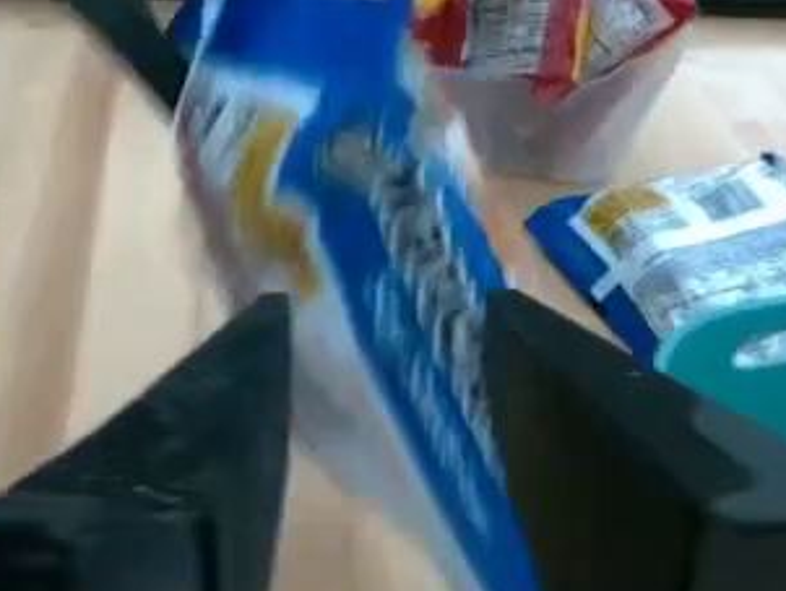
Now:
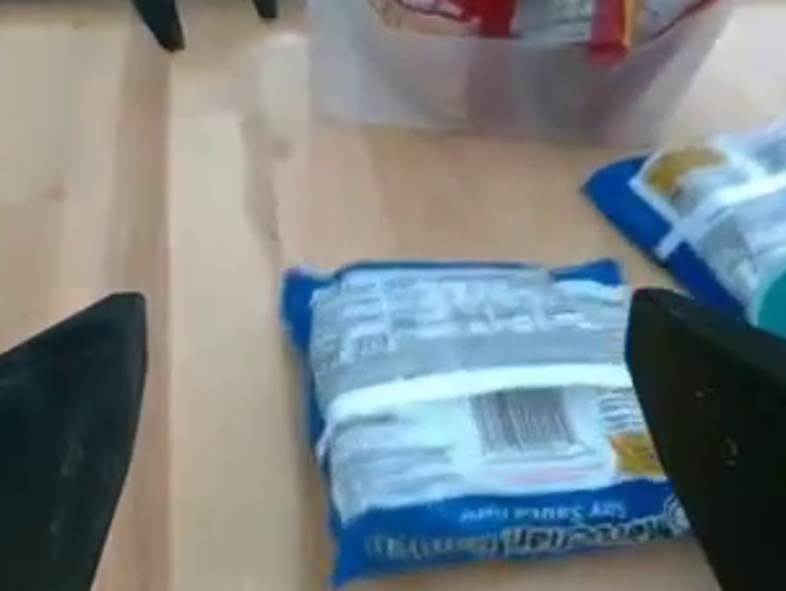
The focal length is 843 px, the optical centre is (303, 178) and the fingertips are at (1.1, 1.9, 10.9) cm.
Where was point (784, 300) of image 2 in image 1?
[698, 350]
